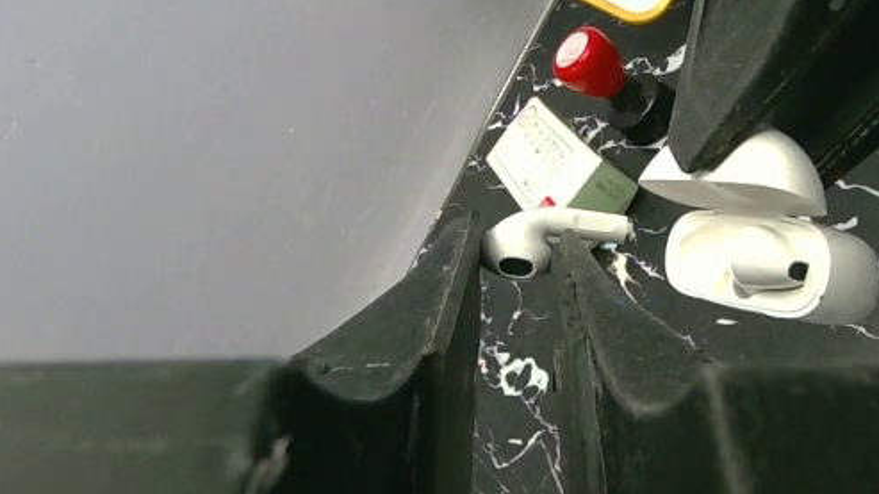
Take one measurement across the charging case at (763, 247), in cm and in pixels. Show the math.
True size ≈ 3.6 cm
Edge pixels: (746, 141), (775, 316)
Size in pixels = √((775 − 746)² + (316 − 141)²) = 177 px
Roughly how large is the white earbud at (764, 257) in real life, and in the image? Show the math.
True size ≈ 1.3 cm
Edge pixels: (730, 260), (794, 256)
Size in pixels = √((794 − 730)² + (260 − 256)²) = 64 px
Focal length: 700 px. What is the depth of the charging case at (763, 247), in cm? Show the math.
Distance = focal length × true size / size in pixels = 700 × 3.6 / 177 = 14.2 cm
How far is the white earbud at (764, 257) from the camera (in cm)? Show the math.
Distance = focal length × true size / size in pixels = 700 × 1.3 / 64 = 14.2 cm
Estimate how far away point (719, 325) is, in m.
0.324
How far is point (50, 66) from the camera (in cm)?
44.0
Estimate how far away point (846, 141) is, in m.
0.146
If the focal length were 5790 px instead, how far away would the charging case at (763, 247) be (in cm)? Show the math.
Distance = focal length × true size / size in pixels = 5790 × 3.6 / 177 = 117.8 cm
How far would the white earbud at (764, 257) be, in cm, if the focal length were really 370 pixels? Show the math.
Distance = focal length × true size / size in pixels = 370 × 1.3 / 64 = 7.5 cm
